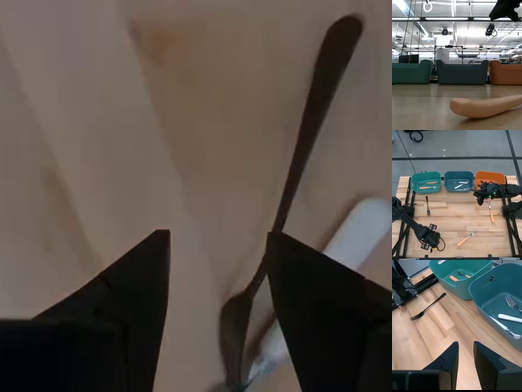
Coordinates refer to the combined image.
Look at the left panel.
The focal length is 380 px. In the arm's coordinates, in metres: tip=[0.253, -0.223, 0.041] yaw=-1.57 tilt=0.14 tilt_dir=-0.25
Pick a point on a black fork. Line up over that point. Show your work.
Black fork: pixel (298, 159)
Spot straight below the gripper: (210, 205)
Offset right in the picture ≈ 0.037 m
Offset up in the picture ≈ 0.020 m
Picture right, in the arm's axes = (cos(yaw), sin(yaw)) = (cos(-1.57), sin(-1.57)) = (0.001, -1.000)
Picture up, in the arm's axes = (-sin(yaw), cos(yaw)) = (1.000, 0.001)
Move = offset right · picture right + offset up · picture up = 0.037 · (0.001, -1.000) + 0.020 · (1.000, 0.001) = (0.020, -0.037) m
Target = tip + move = (0.253, -0.223) + (0.020, -0.037) = (0.273, -0.260) m
Length of the move = √(0.020² + (-0.037)²) = 0.042 m
Lined up to begin with (within 0.02 m)? 0.042 ≥ 0.02, so no
